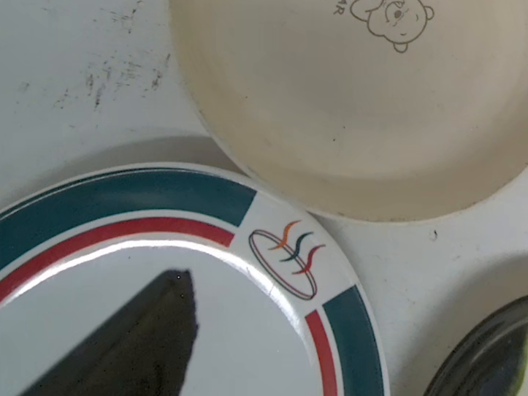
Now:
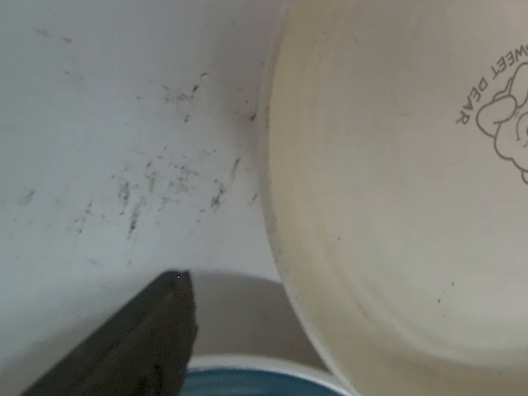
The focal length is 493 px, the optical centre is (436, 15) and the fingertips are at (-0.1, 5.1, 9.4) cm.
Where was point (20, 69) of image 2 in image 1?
[13, 10]
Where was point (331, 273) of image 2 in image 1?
[242, 119]
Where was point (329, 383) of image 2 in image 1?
[240, 180]
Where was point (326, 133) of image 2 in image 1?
[226, 30]
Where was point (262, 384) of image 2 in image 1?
[189, 184]
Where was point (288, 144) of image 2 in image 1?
[201, 38]
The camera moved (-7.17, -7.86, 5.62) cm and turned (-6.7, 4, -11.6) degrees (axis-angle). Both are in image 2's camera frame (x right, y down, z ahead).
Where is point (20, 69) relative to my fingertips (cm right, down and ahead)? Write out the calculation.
Same point in image 1: (13, 10)
Lens distortion: small
Without the rotation = (13, 10) rotated by (6.7, -4, 11.6) degrees = (-43, -146)
Parallax in y = -146 - 69 = -215 px
Pixels from centre = -146 - 15 = -161 px
Depth = (focal length * move down - pixels from centre * move ahead) / parallax = (493 * (-7.86) - (-161) * 5.62) / (-215) = (-3874.98 - (-904.82)) / (-215) = -2970.16 / (-215) = 13.8 cm
Right of the camera = (x - centre x) * depth / focal length = (20 - 436) * 13.8 / 493 = -11.6 cm
Down from the camera = (y - centre y) * depth / focal length = (69 - 15) * 13.8 / 493 = 1.5 cm
From the fingertips = (right, down, depth) - fingertips = (-11.6, 1.5, 13.8) - (-0.1, 5.1, 9.4) = (-11.5, -3.6, 4.4) cm
Between the fingers? no
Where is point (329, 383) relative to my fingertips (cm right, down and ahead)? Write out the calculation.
Same point in image 1: (240, 180)
Lens distortion: small
Without the rotation = (240, 180) rotated by (6.7, -4, 11.6) degrees = (181, 77)
Parallax in y = 77 - 383 = -306 px
Pixels from centre = 77 - 15 = 62 px
Depth = (focal length * move down - pixels from centre * move ahead) / parallax = (493 * (-7.86) - 62 * 5.62) / (-306) = (-3874.98 - 348.44) / (-306) = -4223.42 / (-306) = 13.8 cm
Right of the camera: about -3.0 cm
Down from the camera: about 9.6 cm
From the fingertips = (right, down, depth) - fingertips = (-3.0, 9.6, 13.8) - (-0.1, 5.1, 9.4) = (-2.9, 4.5, 4.4) cm
Between the fingers? no
